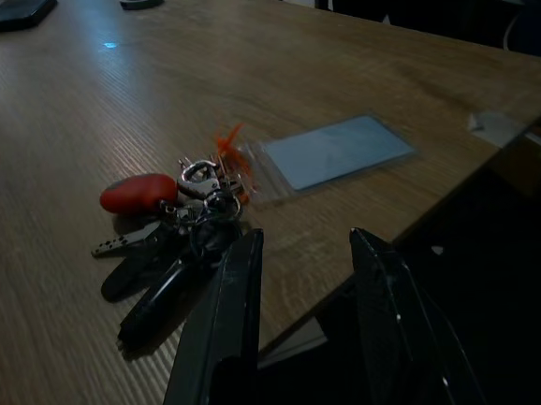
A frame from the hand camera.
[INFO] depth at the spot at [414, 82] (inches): 13
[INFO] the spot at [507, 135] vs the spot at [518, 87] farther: spot at [518, 87]
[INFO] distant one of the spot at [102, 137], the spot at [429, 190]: spot at [102, 137]
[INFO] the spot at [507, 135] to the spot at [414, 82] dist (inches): 4
